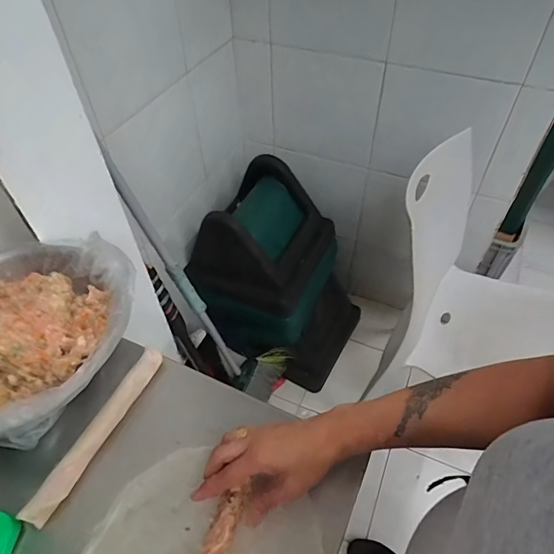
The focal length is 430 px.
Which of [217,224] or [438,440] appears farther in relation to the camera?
[217,224]

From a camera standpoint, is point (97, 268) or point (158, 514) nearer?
point (158, 514)

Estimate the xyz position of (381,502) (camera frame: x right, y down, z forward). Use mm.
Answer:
(283, 612, 1162)

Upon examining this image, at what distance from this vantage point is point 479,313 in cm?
104.3

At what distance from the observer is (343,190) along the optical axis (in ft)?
4.627

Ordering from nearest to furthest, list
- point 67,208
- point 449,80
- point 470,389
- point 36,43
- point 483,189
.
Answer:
point 470,389 → point 36,43 → point 67,208 → point 449,80 → point 483,189

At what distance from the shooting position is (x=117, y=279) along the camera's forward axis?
544 millimetres

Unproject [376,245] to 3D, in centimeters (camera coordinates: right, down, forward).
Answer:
(33.7, -10.6, 145.0)

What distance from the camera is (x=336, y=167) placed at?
1300 mm

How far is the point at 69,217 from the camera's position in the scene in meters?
0.661

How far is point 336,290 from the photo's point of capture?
1.583 metres

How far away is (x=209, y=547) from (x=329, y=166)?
1.099 m

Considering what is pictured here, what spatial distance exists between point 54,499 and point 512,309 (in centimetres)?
101.8

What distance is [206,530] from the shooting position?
1.394 feet

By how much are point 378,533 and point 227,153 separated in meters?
1.207

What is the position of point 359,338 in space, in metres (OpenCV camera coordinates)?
(0.300, 0.223, 1.557)

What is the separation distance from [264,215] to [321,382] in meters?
0.589

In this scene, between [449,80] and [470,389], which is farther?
[449,80]

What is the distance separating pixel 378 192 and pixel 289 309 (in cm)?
47.5

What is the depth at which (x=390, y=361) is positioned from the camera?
993 millimetres

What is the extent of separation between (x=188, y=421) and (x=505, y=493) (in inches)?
15.59

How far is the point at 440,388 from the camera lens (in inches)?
16.08

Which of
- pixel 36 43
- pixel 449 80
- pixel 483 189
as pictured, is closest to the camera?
pixel 36 43
